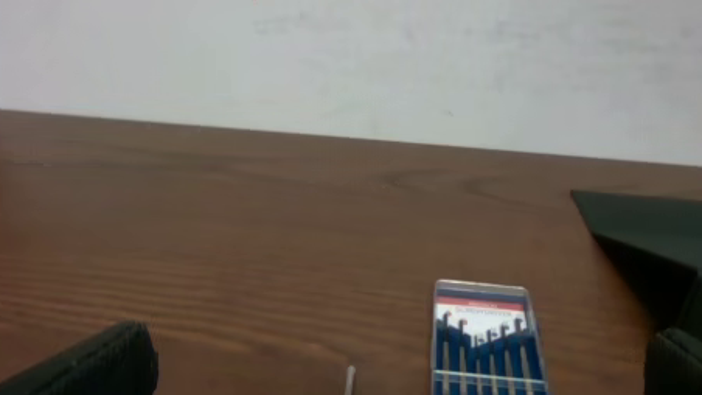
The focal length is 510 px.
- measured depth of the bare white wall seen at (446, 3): 54 cm
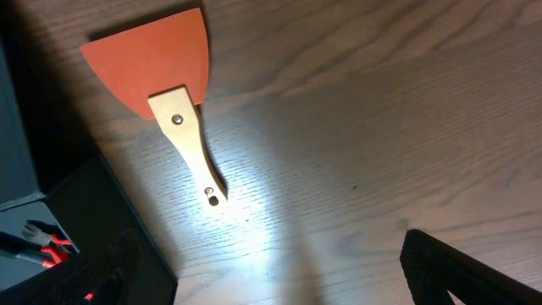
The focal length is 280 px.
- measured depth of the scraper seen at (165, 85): 23 cm
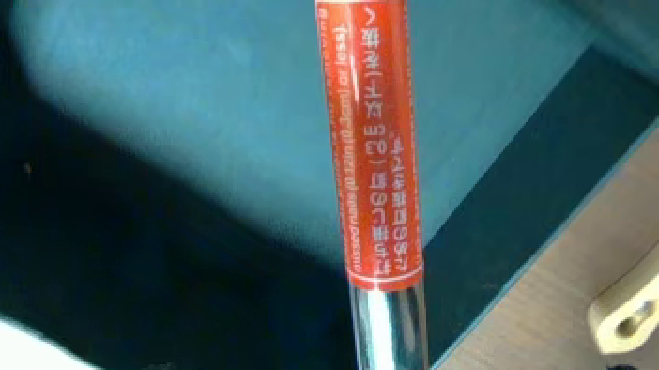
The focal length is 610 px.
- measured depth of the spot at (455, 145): 25 cm
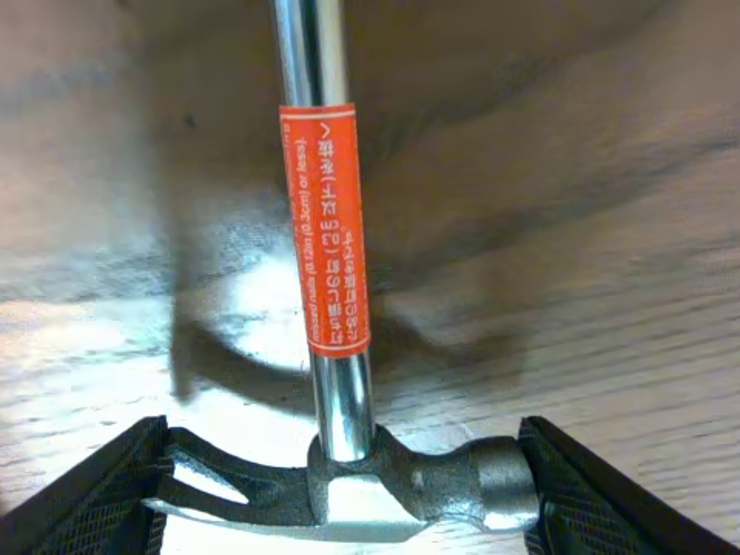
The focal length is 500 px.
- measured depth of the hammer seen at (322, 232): 7 cm
